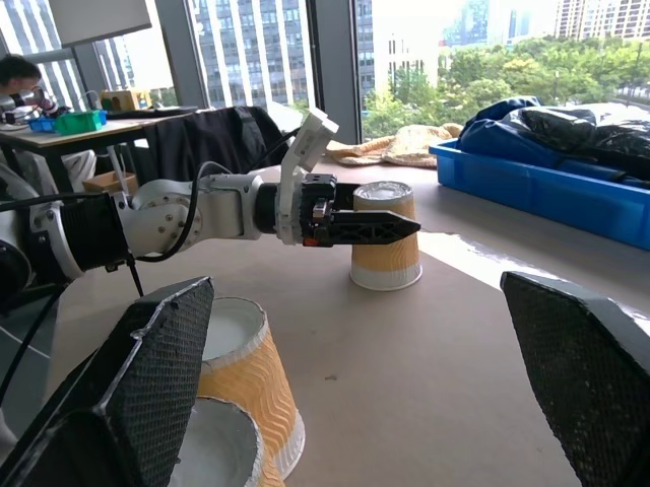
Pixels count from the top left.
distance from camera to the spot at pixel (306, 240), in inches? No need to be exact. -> 14 inches
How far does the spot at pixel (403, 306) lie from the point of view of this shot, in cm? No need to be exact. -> 34 centimeters
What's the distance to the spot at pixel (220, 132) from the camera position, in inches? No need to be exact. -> 47 inches
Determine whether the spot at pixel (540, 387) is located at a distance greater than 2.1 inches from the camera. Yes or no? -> Yes
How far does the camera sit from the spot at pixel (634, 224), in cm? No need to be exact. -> 38 centimeters
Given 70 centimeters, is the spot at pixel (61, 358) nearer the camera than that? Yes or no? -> Yes
